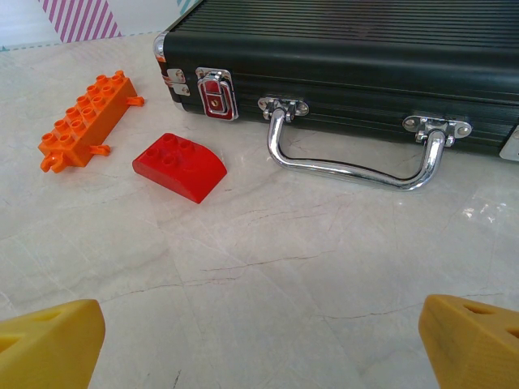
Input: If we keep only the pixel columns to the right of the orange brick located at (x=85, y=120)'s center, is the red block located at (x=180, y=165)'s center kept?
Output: yes
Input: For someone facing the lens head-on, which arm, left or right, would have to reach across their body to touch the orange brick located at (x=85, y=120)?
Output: left
